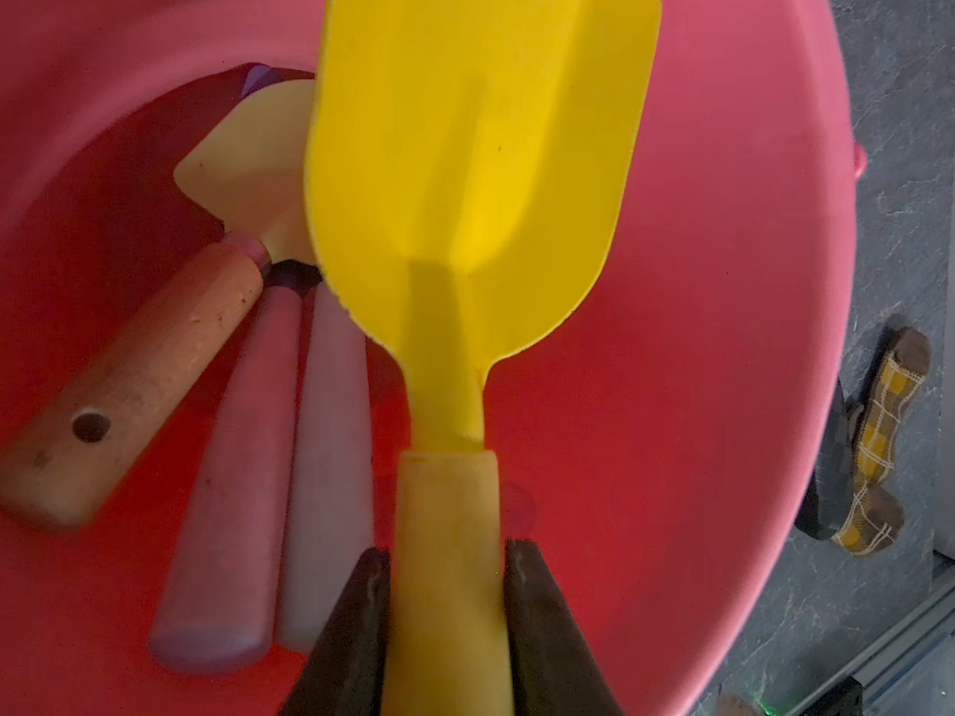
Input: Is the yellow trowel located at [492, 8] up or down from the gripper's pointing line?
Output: Up.
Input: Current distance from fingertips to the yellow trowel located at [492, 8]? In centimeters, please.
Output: About 11.1 cm.
